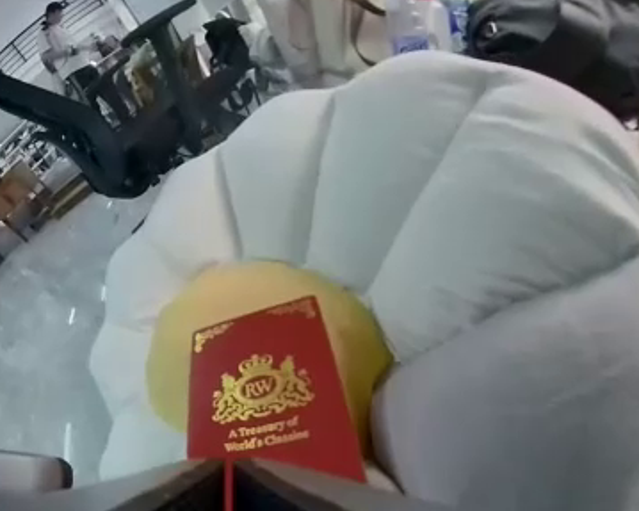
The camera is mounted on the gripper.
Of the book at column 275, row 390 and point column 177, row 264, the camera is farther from point column 177, row 264.
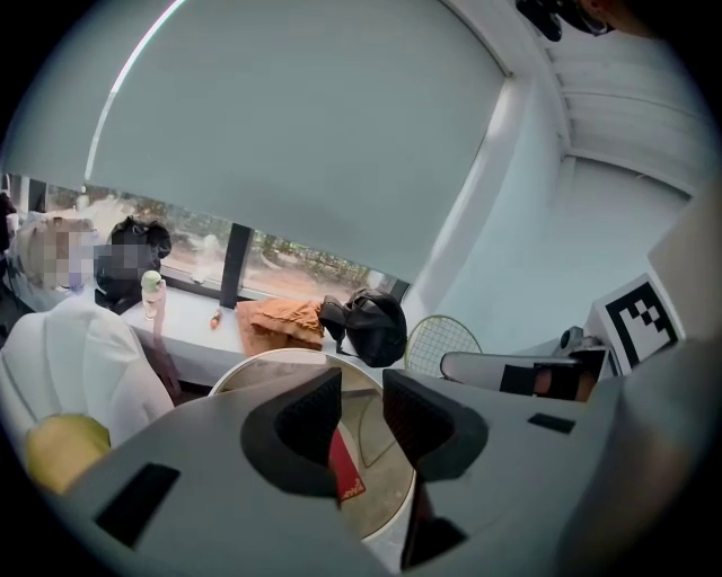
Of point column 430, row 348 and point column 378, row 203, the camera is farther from point column 430, row 348.
